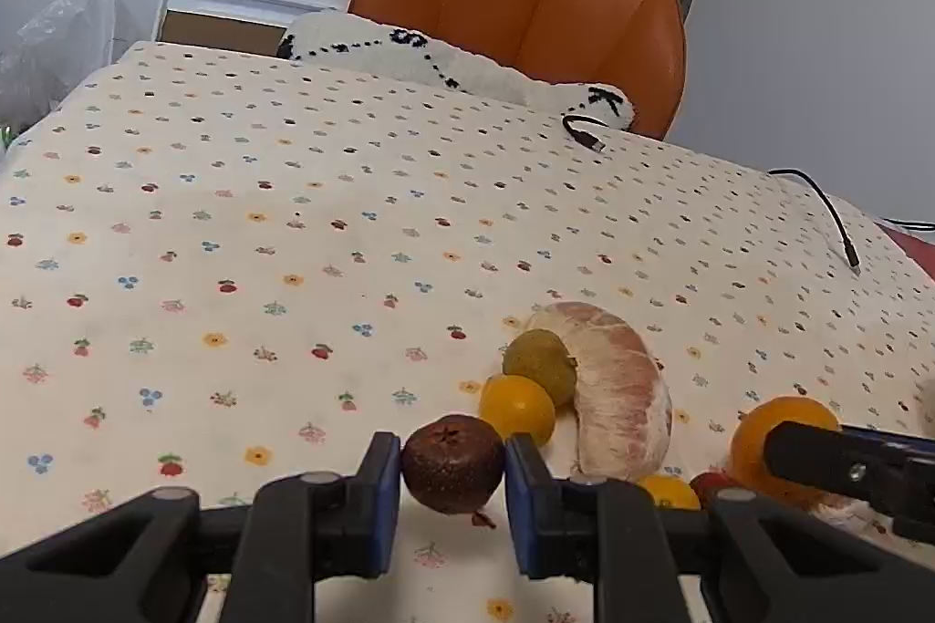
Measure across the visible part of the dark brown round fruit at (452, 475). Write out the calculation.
Physical size ~ 2.3 cm
Opposite edges: (452, 414), (452, 513)
Apparent size = 513 - 414 = 99 px
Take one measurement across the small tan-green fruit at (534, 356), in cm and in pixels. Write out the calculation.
Physical size ~ 2.7 cm
Opposite edges: (512, 342), (575, 382)
Apparent size = sqrt((575 - 512)**2 + (382 - 342)**2) = 75 px
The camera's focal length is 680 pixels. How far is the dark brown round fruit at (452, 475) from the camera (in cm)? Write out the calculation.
Distance from the camera = focal length * physical size / apparent size = 680 * 2.3 / 99 = 15.8 cm
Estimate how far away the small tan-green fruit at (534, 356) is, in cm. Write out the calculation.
Distance from the camera = focal length * physical size / apparent size = 680 * 2.7 / 75 = 24.5 cm
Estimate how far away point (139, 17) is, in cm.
146.4
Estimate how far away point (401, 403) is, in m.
0.223
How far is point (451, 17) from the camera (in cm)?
93.4
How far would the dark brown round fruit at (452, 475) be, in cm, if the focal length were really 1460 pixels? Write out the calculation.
Distance from the camera = focal length * physical size / apparent size = 1460 * 2.3 / 99 = 33.9 cm
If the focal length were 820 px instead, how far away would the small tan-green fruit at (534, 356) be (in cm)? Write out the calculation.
Distance from the camera = focal length * physical size / apparent size = 820 * 2.7 / 75 = 29.5 cm
